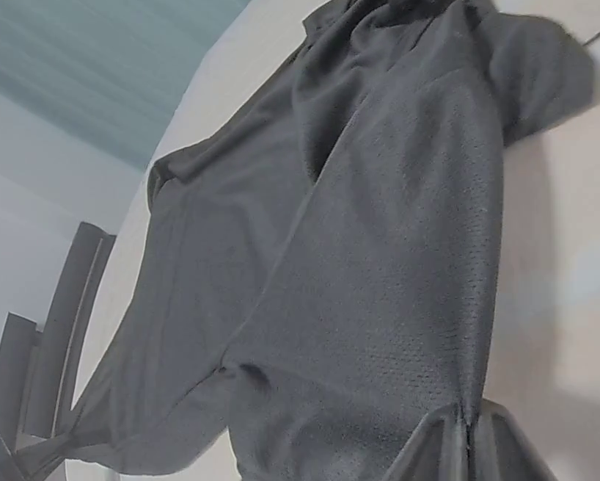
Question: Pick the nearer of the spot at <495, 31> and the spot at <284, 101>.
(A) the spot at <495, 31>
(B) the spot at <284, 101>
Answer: A

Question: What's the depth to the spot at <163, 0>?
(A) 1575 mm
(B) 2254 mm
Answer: A

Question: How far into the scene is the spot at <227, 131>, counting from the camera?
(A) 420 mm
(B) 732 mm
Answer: A

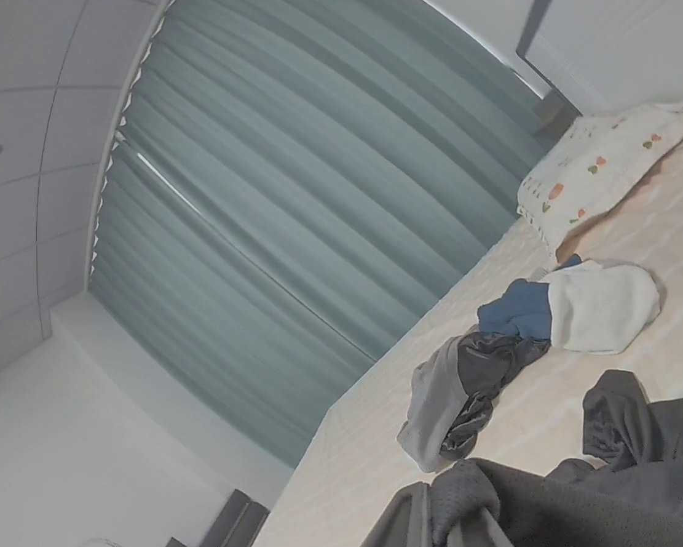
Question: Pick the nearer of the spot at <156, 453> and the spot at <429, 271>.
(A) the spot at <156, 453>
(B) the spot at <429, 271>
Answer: B

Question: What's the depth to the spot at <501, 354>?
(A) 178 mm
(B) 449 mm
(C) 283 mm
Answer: B

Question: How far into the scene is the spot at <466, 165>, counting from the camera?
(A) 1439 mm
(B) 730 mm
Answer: A

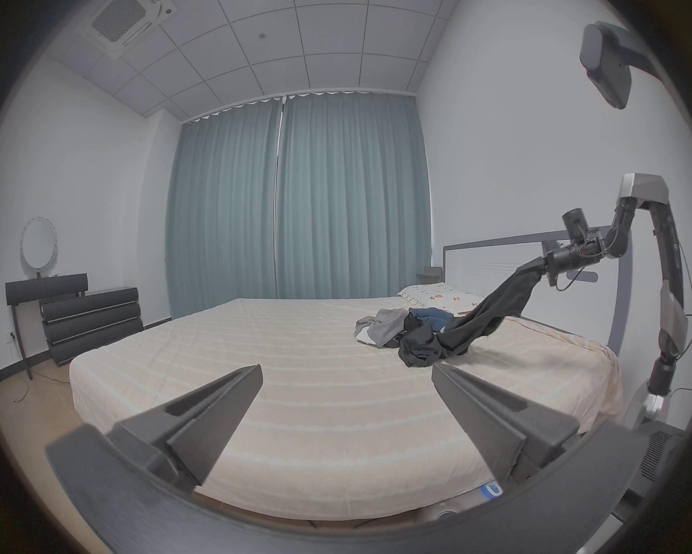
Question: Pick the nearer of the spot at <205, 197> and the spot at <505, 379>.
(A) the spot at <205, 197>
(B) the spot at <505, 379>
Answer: B

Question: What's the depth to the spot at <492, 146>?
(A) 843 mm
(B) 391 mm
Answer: A

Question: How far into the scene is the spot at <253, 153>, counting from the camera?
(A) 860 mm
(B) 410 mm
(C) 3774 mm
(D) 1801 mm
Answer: D

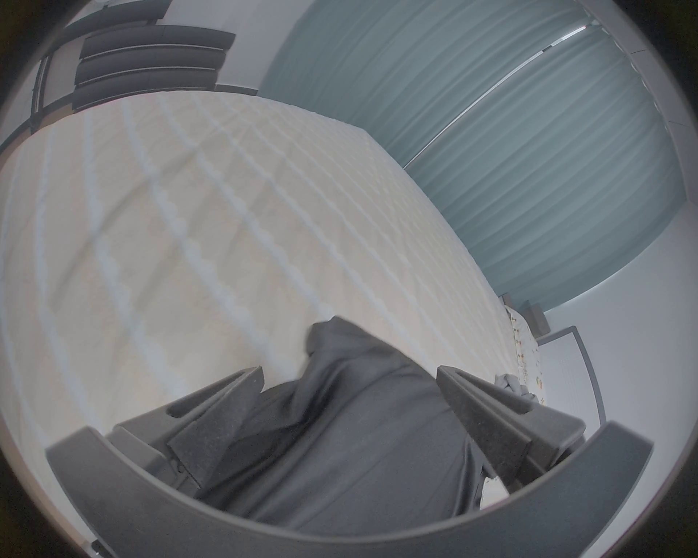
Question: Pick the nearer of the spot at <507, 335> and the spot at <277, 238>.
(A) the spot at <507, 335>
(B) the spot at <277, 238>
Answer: B

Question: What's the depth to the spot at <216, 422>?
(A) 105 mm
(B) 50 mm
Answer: B

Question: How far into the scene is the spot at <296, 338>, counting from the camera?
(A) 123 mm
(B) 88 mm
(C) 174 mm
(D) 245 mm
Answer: C

